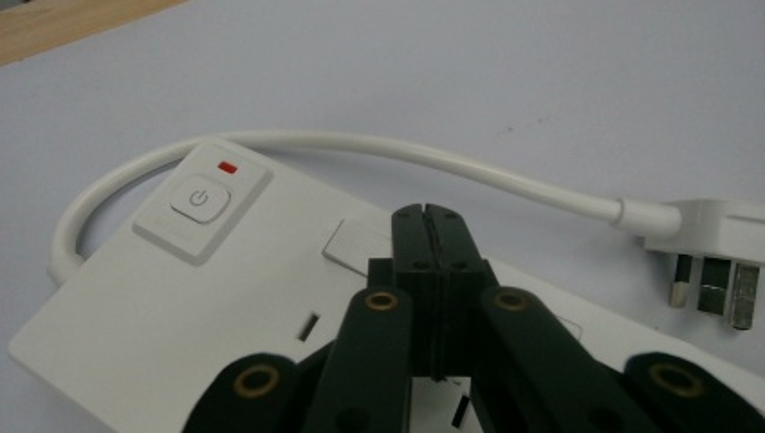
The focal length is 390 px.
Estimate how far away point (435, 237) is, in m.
0.090
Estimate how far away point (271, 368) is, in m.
0.059
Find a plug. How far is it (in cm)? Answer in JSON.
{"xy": [713, 248], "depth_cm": 10.9}
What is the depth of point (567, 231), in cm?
14.6
